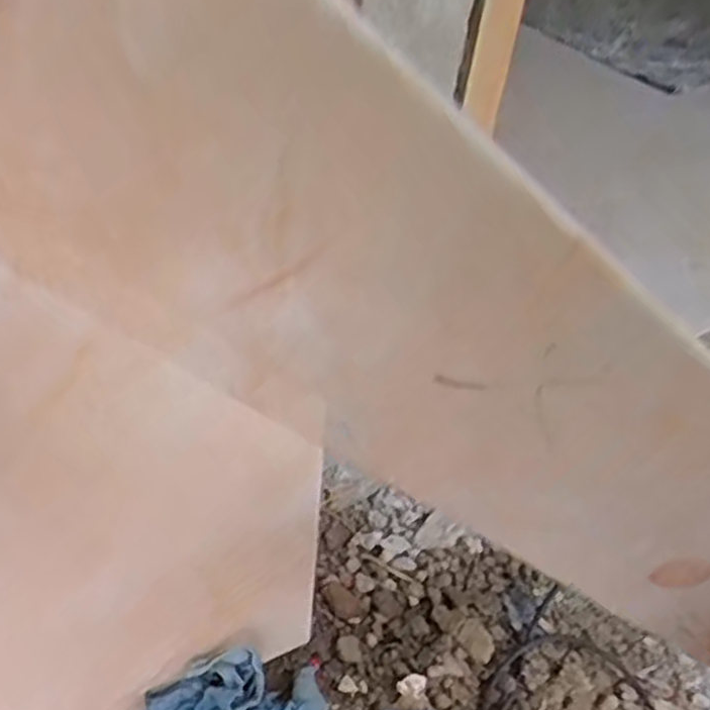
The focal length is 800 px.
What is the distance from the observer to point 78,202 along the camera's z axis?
206mm

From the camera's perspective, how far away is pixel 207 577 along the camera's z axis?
1.985ft

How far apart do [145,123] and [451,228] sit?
85mm

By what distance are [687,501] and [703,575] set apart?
2.01 inches

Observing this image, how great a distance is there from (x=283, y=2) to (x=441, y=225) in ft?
0.236

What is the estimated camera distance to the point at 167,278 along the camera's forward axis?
0.736 ft

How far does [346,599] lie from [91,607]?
323 millimetres

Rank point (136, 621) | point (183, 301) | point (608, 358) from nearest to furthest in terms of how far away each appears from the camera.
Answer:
1. point (183, 301)
2. point (608, 358)
3. point (136, 621)

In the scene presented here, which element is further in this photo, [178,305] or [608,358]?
[608,358]

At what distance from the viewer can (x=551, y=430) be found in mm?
275

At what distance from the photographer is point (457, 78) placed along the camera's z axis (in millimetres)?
645

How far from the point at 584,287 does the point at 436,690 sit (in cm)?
59.9

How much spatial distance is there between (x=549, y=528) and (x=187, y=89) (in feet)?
0.684

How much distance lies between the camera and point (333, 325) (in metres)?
0.237

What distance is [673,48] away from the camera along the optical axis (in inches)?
92.23

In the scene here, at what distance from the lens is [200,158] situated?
0.204 m

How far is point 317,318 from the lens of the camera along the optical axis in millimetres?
236

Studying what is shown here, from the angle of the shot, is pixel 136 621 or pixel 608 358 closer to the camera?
pixel 608 358

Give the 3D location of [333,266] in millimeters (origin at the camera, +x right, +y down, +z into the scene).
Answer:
(-7, -23, 226)

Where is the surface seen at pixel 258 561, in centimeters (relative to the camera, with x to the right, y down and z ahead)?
(-7.9, 16.9, 62.7)

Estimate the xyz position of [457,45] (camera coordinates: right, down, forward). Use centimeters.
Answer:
(7.1, -22.0, 63.0)

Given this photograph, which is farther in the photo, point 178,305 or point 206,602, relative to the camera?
point 206,602

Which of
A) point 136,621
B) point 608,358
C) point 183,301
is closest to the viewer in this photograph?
point 183,301
